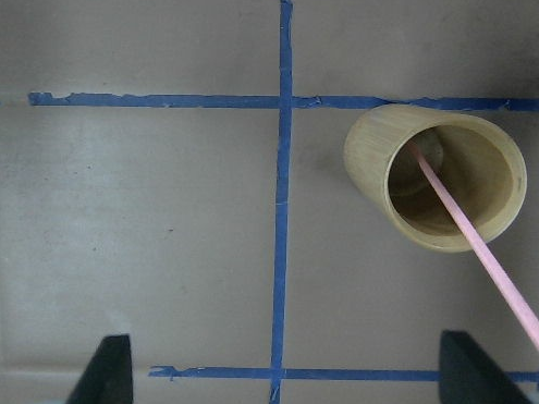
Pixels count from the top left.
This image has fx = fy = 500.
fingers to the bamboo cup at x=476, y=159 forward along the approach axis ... 7.4in
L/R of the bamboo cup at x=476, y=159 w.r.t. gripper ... Right
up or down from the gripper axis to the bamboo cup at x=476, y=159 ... Up
